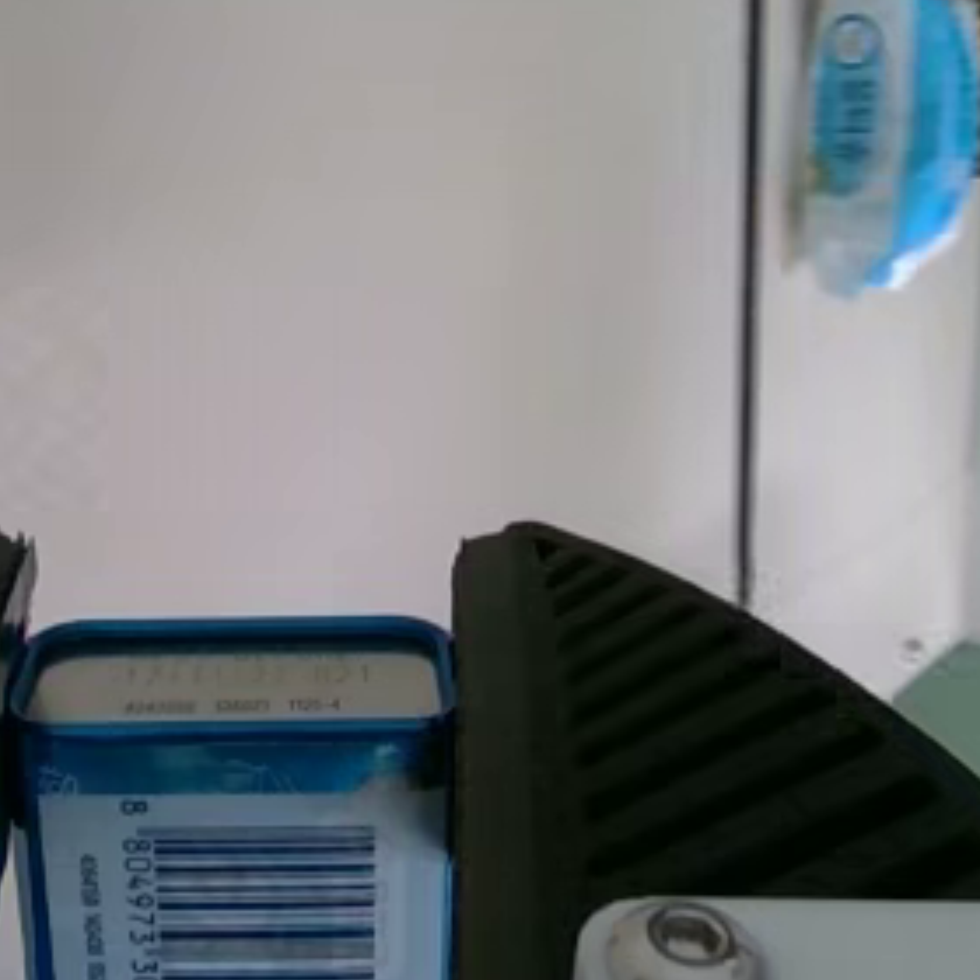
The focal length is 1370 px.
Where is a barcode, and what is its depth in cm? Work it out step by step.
Location: (267, 908)
Endpoints: (161, 950), (374, 945)
Size in pixels = sqrt((374 - 161)^2 + (950 - 945)^2) = 213 px
Actual size ≈ 1.8 cm
Distance from the camera = focal length * actual size / size in pixels = 1370 * 1.8 / 213 = 11.6 cm
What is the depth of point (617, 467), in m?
0.51
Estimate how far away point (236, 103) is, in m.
0.34
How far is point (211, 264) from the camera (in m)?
0.34
